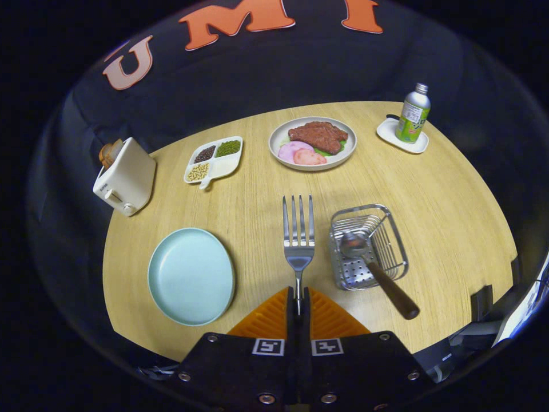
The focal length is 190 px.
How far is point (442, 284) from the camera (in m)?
0.23
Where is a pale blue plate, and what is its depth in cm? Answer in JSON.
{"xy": [191, 268], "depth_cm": 29.9}
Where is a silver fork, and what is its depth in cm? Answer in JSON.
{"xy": [303, 255], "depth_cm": 15.7}
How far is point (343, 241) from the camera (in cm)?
26.8
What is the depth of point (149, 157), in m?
0.48
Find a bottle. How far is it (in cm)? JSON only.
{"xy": [417, 105], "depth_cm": 29.1}
